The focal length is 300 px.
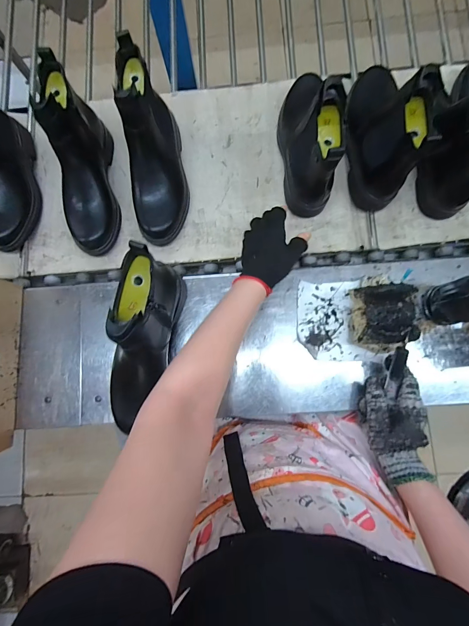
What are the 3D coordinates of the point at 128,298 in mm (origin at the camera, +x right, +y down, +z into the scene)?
(-130, -18, 373)

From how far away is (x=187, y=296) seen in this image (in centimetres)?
50.9

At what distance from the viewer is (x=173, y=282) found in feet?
1.464

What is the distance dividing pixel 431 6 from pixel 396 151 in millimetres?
422

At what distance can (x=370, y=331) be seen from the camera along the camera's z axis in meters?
0.417

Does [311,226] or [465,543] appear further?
[311,226]

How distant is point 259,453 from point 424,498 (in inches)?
8.19

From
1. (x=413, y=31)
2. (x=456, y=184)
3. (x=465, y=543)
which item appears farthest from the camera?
(x=413, y=31)

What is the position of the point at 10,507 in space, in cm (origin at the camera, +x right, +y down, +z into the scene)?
(-87.2, 75.9, 118.6)

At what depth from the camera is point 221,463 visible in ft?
1.316

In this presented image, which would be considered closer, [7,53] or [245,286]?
[245,286]

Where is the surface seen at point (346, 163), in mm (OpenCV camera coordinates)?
(199, -266, 543)

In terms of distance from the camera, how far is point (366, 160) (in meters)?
0.490

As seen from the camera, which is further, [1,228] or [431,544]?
[1,228]

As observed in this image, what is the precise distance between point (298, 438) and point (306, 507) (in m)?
0.118

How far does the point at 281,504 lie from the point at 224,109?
2.116 ft

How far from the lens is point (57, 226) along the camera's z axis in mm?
556

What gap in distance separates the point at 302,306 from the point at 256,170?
0.880ft

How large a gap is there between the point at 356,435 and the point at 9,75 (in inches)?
37.72

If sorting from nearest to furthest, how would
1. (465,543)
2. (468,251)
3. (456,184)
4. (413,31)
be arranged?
(465,543)
(456,184)
(468,251)
(413,31)

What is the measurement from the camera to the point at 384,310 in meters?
0.416

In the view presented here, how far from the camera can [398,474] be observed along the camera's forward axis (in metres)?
0.403

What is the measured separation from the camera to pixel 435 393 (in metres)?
0.464
